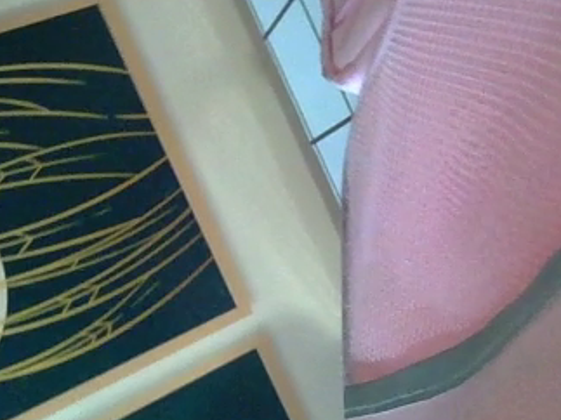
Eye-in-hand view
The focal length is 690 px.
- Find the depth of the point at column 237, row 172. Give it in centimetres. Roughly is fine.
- 67 centimetres
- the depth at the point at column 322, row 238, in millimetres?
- 679 millimetres
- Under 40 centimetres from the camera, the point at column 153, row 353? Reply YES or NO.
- NO
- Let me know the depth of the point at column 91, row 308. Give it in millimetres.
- 628 millimetres
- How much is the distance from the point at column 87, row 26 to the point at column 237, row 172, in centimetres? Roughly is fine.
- 19 centimetres
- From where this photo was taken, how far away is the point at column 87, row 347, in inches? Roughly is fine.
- 25 inches
